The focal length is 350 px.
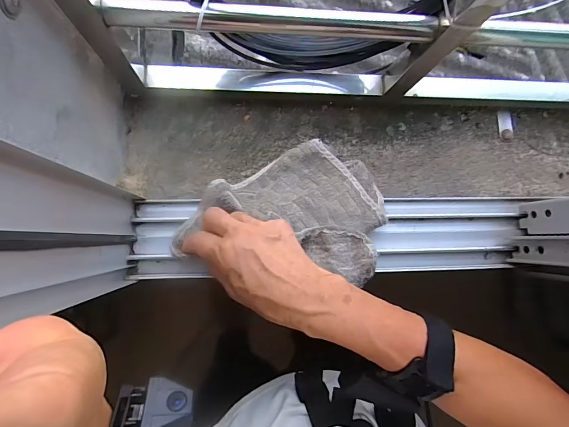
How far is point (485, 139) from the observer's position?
44.8cm

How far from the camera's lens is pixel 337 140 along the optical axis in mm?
429

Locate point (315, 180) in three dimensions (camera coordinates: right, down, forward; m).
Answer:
(0.034, -0.037, 0.396)

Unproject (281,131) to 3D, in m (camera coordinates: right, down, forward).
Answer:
(-0.003, -0.099, 0.423)

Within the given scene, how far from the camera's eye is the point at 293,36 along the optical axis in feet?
1.16

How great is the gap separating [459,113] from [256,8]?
0.29 m

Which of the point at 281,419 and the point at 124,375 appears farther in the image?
the point at 124,375

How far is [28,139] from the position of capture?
0.22m

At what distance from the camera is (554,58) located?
5.084 feet

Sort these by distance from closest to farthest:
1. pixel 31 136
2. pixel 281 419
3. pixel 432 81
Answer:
pixel 31 136, pixel 281 419, pixel 432 81

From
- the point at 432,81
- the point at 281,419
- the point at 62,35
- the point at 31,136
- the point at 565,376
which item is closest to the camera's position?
the point at 31,136

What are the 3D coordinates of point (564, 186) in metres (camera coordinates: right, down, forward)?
(0.350, -0.034, 0.442)

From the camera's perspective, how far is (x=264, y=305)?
28.2 cm

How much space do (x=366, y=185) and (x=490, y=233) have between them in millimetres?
151

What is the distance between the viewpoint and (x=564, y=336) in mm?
1021

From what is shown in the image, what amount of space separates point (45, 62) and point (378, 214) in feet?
0.99

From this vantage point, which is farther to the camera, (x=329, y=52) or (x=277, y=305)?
(x=329, y=52)

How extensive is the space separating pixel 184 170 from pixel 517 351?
1290 mm

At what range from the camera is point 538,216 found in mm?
368

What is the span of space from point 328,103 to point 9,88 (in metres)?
0.32

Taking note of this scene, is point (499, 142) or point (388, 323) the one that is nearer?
point (388, 323)

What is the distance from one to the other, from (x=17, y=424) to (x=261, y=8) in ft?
1.11

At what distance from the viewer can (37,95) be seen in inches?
9.11
